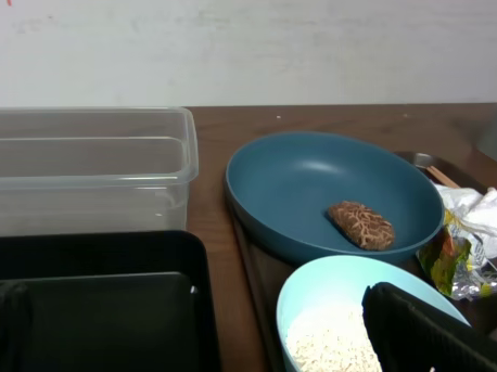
Distance, please: fingertips to the rice.
Around 7.2 inches to the rice.
